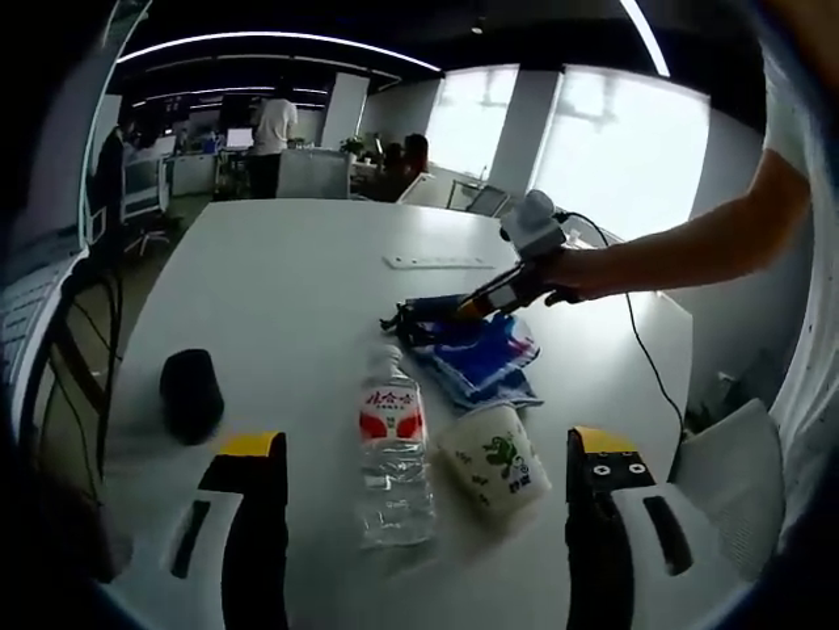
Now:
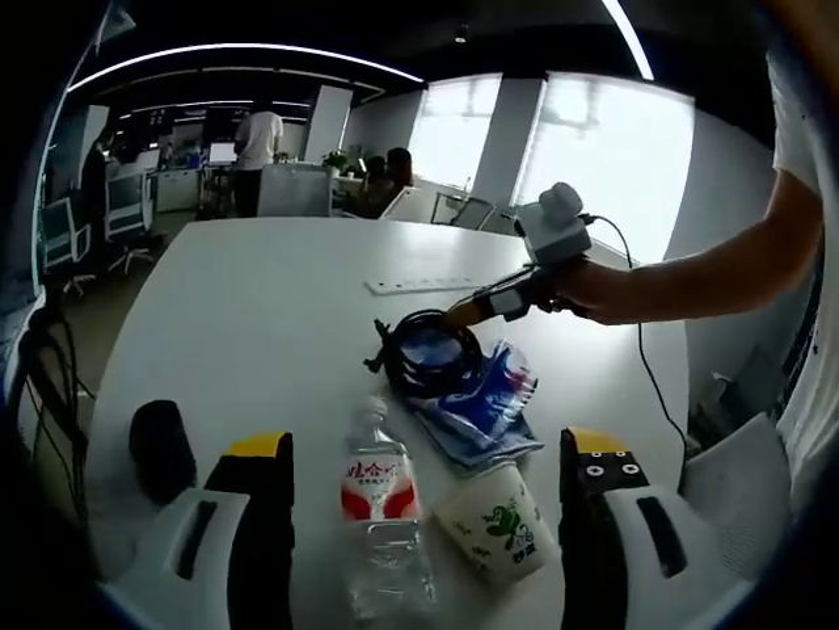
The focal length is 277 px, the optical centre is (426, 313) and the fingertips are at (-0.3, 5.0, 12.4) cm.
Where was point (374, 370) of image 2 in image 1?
[387, 328]
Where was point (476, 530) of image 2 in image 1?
[476, 459]
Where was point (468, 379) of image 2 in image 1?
[471, 336]
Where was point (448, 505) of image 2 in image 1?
[452, 434]
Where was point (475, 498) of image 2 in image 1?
[476, 429]
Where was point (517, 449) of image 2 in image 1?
[517, 401]
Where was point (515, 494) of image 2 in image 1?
[513, 430]
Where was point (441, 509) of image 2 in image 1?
[445, 438]
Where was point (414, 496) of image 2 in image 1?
[422, 426]
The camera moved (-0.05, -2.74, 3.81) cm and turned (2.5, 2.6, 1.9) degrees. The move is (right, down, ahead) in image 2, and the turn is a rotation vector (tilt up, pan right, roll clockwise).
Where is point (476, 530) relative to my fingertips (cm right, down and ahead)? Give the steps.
In image 1: (476, 459)
Lens distortion: too large to triangulate
Depth by eye: about 13.1 cm
Right of the camera: about 3.1 cm
Down from the camera: about 13.6 cm
From the fingertips = (right, down, depth) - fingertips = (3.1, 13.6, 13.1) - (-0.3, 5.0, 12.4) = (3.4, 8.6, 0.7) cm
Would the fingertips close on that exact spot? no
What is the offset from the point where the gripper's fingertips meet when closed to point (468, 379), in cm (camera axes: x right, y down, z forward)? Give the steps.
In image 1: (471, 336)
Lens distortion: small
Corrected for the turn = (471, 336) rotated by (-2.5, -2.6, -1.9) degrees = (459, 347)
Shift in y = 347 - 379 = -32 px
Pixels from centre = 347 - 313 = 34 px
Depth = (focal length * move down - pixels from centre * move ahead) / shift = (277 * (-2.74) - 34 * 3.81) / (-32) = (-758.98 - 129.54) / (-32) = -888.52 / (-32) = 27.8 cm
Right of the camera: about 4.4 cm
Down from the camera: about 6.9 cm
From the fingertips = (right, down, depth) - fingertips = (4.4, 6.9, 27.8) - (-0.3, 5.0, 12.4) = (4.7, 1.9, 15.4) cm
Would the fingertips close on that exact spot? no
